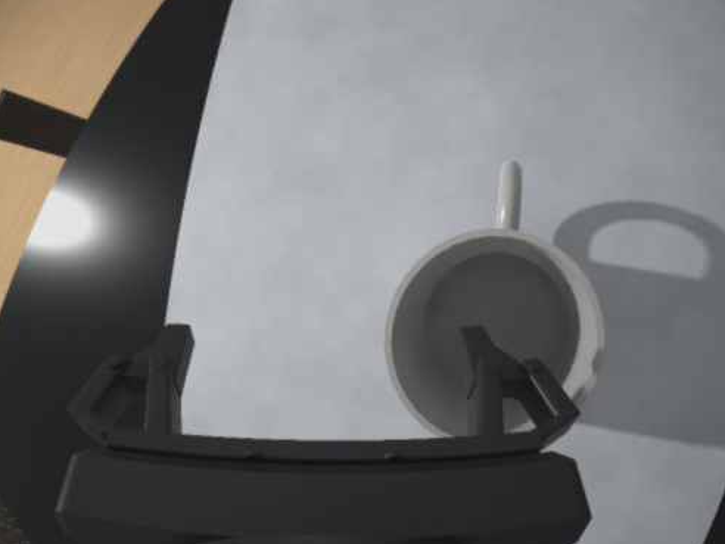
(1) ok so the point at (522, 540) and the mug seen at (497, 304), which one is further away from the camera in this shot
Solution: The mug seen at (497, 304).
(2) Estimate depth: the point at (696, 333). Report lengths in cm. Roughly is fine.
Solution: 22 centimeters.
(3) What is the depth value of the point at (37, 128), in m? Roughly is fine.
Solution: 1.22 meters.
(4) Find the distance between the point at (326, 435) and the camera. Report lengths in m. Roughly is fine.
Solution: 0.28 meters.
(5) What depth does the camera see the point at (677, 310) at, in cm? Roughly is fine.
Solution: 22 centimeters.
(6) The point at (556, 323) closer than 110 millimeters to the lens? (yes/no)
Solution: No.
